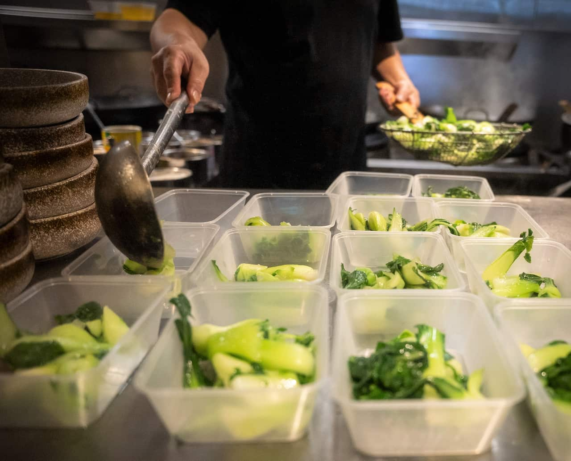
1. Now find how far the clear plastic container at (232, 403) is from the cooked bok choy at (242, 354). [centimeters] Leave out the unit.
5.3
2. For the metal wire strainer basket at (459, 144) and the clear plastic container at (232, 403), whose distance to the camera is larger?
metal wire strainer basket
3. 9 cm of clearance, enough for the clear plastic container at (232, 403)? Yes or no?
no
4. What depth does the camera see the chopped greens at (412, 369) at (centimeters)? Leave out the unit.
49.2
